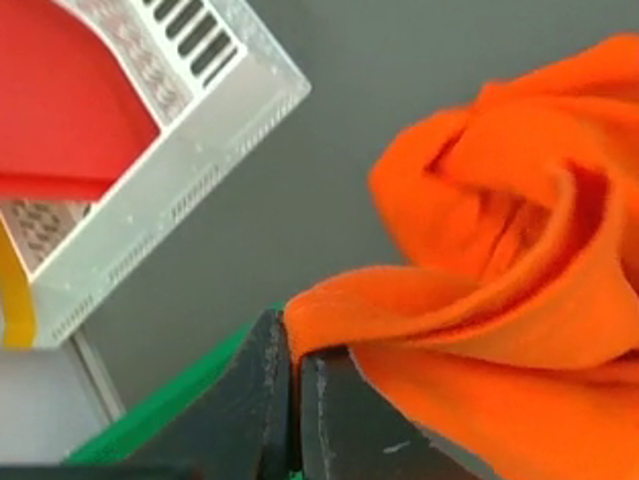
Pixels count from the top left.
How far away does the point at <1, 272> sit from the point where this was shot, in millimeters? Tell me briefly.
Depth: 589 mm.
Give the depth of the point at <329, 195> relative to the camera. Answer in millimeters. Answer in a sentence.
Its depth is about 586 mm.
Which sits further from the lens, the point at <376, 409> or the point at <182, 276>? Answer in a sentence.
That would be the point at <182, 276>.
Between the point at <94, 446> and the point at <376, 409>, what's the distance, in millimeters? Answer in a sentence.
It comes to 538 mm.
Distance of the point at <137, 344> from the lens, in millimeters? Answer in a sentence.
It's roughly 658 mm from the lens.
